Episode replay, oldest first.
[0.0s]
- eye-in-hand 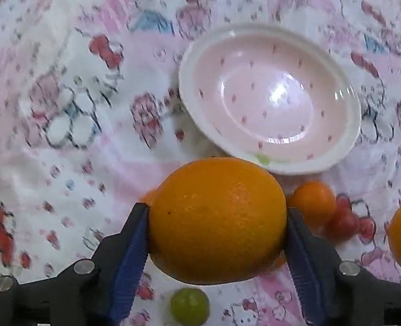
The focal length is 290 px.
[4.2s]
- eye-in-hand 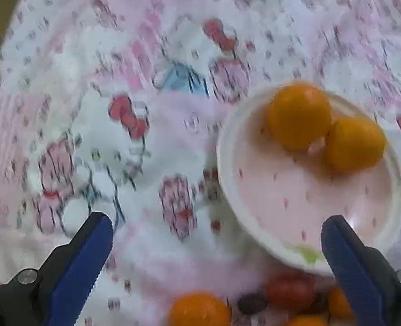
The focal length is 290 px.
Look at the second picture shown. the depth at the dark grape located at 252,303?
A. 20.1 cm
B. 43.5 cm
A
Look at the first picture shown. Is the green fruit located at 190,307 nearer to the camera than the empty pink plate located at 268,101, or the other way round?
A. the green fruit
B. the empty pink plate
A
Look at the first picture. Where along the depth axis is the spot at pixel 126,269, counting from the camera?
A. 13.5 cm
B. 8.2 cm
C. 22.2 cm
B
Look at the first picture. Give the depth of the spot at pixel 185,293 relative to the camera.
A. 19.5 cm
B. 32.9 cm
A
